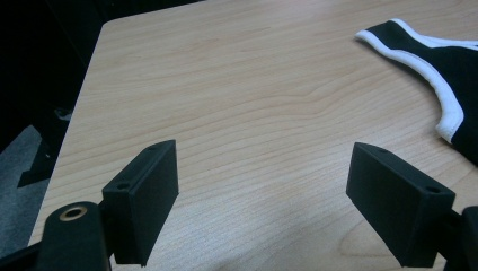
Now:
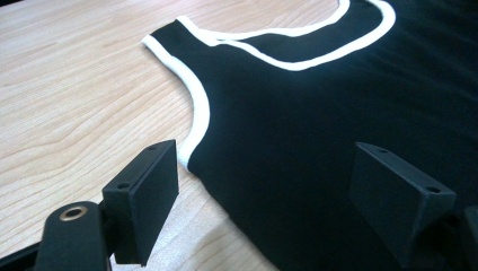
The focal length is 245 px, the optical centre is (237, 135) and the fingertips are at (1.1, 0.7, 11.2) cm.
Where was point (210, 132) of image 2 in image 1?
[468, 116]
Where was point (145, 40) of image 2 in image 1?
[361, 33]
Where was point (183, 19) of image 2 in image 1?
[398, 21]
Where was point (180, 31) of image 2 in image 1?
[396, 30]
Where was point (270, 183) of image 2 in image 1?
out of view
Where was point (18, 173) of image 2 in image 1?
[278, 110]
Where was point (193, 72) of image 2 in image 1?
[430, 65]
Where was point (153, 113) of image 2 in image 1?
[386, 92]
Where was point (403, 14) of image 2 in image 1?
out of view
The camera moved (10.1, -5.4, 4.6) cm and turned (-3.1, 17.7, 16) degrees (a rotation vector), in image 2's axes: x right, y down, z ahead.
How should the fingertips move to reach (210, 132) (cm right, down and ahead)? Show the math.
In image 1: (468, 116)
Lens distortion: small
Corrected for the turn = (468, 116) rotated by (3.1, -17.7, -16) degrees = (344, 65)
Parallax in x = 344 − 210 = 134 px
Pixels from centre = 344 − 237 = 107 px
Depth = (focal length × move right − pixels from centre × move ahead) ÷ parallax = (245 × 10.1 − 107 × 4.6) ÷ 134 = (2474.5 − 492.2) ÷ 134 = 1982.3 ÷ 134 = 14.8 cm
Right of the camera = (x − centre x) × depth ÷ focal length = (210 − 237) × 14.8 ÷ 245 = -1.6 cm
Down from the camera = (y − centre y) × depth ÷ focal length = (132 − 135) × 14.8 ÷ 245 = -0.2 cm
Offset = (right, down, depth) − fingertips = (-1.6, -0.2, 14.8) − (1.1, 0.7, 11.2) = (-2.7, -0.9, 3.6) cm
If I closed now, would that point be between the fingertips? no
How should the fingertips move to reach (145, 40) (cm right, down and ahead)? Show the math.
In image 1: (361, 33)
Lens distortion: small
Corrected for the turn = (361, 33) rotated by (3.1, -17.7, -16) degrees = (248, 8)
Parallax in x = 248 − 145 = 103 px
Pixels from centre = 248 − 237 = 11 px
Depth = (focal length × move right − pixels from centre × move ahead) ÷ parallax = (245 × 10.1 − 11 × 4.6) ÷ 103 = (2474.5 − 50.6) ÷ 103 = 2423.9 ÷ 103 = 23.5 cm
Right of the camera = (x − centre x) × depth ÷ focal length = (145 − 237) × 23.5 ÷ 245 = -8.8 cm
Down from the camera = (y − centre y) × depth ÷ focal length = (40 − 135) × 23.5 ÷ 245 = -9.1 cm
Offset = (right, down, depth) − fingertips = (-8.8, -9.1, 23.5) − (1.1, 0.7, 11.2) = (-9.9, -9.8, 12.3) cm
If I closed now, would that point be between the fingertips? no
